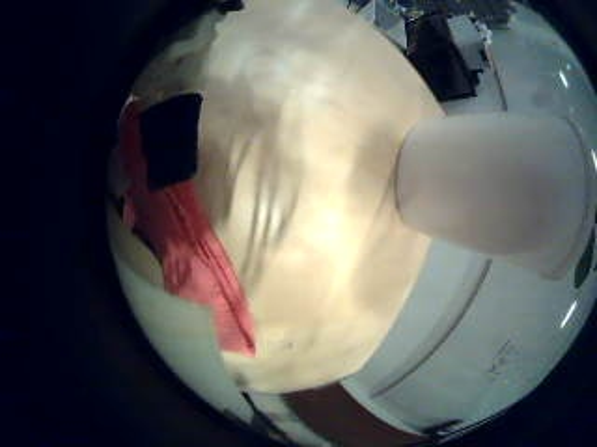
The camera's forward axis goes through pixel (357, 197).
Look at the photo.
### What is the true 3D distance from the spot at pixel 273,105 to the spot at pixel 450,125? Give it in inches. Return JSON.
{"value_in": 6.1}

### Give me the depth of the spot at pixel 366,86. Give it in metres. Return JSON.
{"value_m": 0.114}

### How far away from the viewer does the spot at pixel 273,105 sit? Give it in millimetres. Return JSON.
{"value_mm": 75}

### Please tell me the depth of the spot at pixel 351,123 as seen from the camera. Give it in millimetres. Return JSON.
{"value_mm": 114}

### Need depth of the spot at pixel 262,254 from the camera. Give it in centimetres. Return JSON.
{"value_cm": 8.7}

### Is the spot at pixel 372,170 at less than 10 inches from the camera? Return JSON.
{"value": true}

